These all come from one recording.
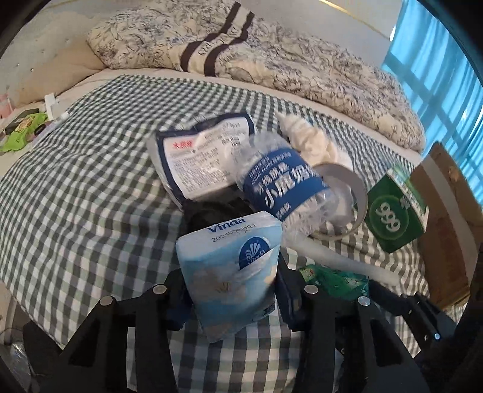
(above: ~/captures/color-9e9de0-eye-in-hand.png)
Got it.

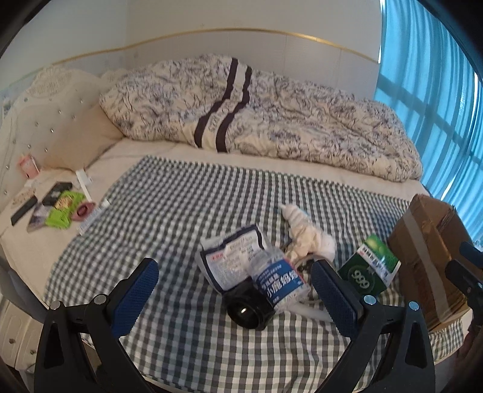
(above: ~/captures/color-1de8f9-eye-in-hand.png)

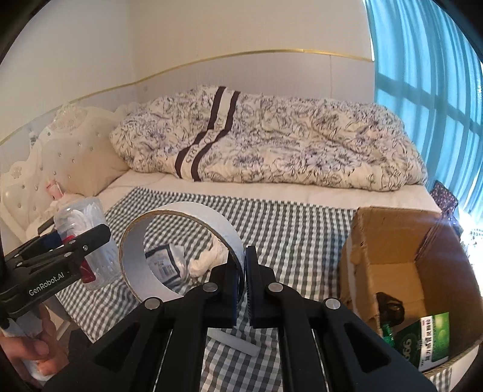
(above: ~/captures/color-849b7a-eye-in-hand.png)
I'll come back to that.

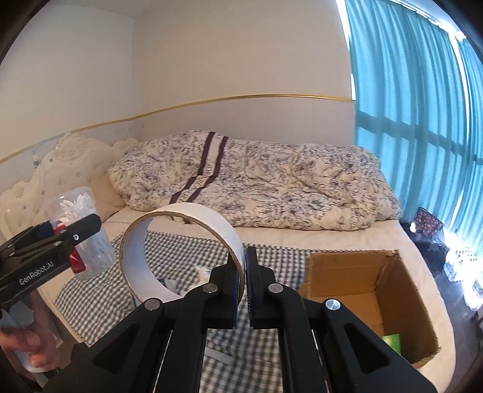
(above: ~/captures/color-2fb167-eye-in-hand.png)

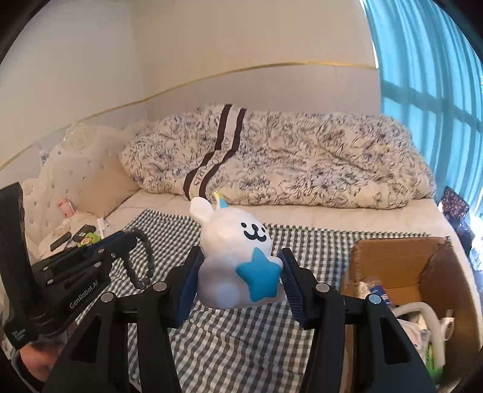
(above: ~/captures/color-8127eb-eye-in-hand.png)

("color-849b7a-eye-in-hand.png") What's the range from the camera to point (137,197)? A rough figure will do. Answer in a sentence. As far as I can tell, point (137,197) is 65cm from the camera.
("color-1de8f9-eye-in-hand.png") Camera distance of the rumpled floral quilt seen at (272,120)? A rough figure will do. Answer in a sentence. The z-distance from the camera to the rumpled floral quilt seen at (272,120) is 71cm.
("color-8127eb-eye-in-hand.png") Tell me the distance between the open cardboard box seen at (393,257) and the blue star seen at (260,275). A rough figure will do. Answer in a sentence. distance from the open cardboard box seen at (393,257) to the blue star seen at (260,275) is roughly 31cm
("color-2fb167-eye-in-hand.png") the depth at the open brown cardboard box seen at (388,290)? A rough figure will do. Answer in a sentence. The z-distance from the camera to the open brown cardboard box seen at (388,290) is 30cm.
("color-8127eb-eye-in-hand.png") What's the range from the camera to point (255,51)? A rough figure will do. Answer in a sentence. Point (255,51) appears at a camera distance of 101cm.
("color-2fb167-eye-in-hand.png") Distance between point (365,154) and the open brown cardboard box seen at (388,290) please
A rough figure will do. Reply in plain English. Straight-line distance, point (365,154) to the open brown cardboard box seen at (388,290): 81cm.
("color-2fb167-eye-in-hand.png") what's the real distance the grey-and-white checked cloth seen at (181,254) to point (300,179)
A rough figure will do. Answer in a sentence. The real-world distance between the grey-and-white checked cloth seen at (181,254) and point (300,179) is approximately 64cm.
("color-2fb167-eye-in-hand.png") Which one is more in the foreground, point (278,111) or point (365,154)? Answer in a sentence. For point (278,111) versus point (365,154), closer to the camera is point (365,154).
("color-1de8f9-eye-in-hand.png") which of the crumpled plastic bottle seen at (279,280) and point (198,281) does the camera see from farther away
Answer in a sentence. Of the crumpled plastic bottle seen at (279,280) and point (198,281), the more distant from the viewpoint is point (198,281).
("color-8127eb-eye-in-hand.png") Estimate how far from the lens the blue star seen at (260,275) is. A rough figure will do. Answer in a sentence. The blue star seen at (260,275) has a depth from the camera of 9cm.
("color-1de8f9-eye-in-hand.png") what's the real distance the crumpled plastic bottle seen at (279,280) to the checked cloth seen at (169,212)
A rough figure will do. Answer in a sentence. A straight line from the crumpled plastic bottle seen at (279,280) to the checked cloth seen at (169,212) would be 29cm long.
